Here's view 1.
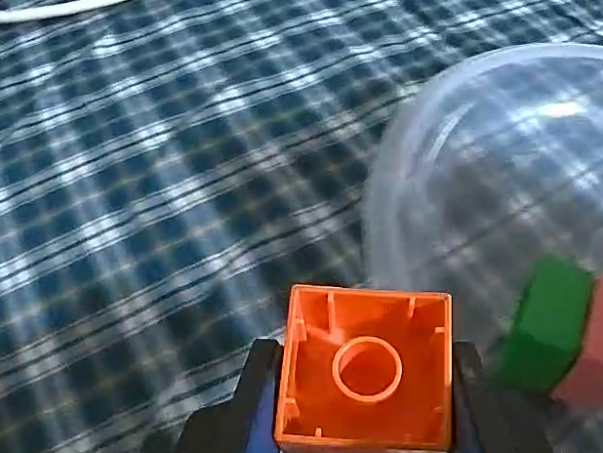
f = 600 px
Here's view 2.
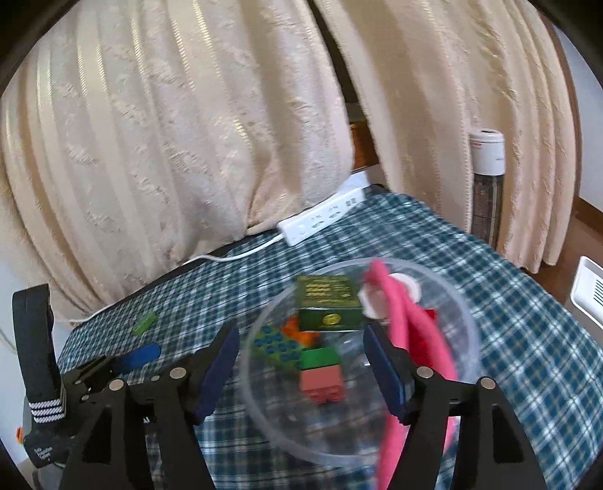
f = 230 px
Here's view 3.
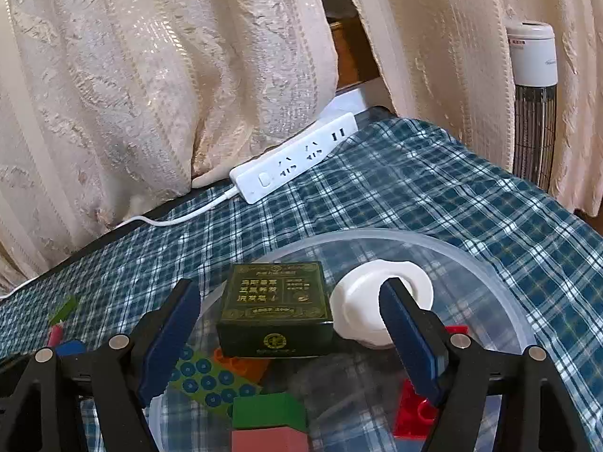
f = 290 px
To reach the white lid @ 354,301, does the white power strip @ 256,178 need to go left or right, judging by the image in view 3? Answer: right
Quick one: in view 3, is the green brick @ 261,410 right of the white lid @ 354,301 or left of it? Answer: left
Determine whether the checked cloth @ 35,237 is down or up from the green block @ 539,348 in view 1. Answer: up
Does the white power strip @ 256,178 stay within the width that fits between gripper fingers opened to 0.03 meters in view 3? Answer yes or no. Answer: no
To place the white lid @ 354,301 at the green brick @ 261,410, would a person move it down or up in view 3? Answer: down
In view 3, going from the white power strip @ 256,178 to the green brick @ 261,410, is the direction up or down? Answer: down
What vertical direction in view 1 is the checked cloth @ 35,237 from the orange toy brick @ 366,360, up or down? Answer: up
